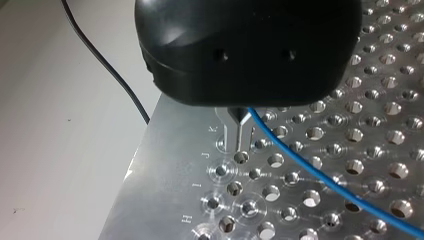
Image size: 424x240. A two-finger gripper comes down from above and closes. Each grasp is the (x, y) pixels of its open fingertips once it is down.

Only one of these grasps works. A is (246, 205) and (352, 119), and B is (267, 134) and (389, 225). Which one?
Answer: B

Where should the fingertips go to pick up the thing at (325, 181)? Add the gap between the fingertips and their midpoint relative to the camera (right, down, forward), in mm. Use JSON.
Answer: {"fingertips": [[257, 140], [397, 218]], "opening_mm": 79, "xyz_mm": [54, 23, 158]}

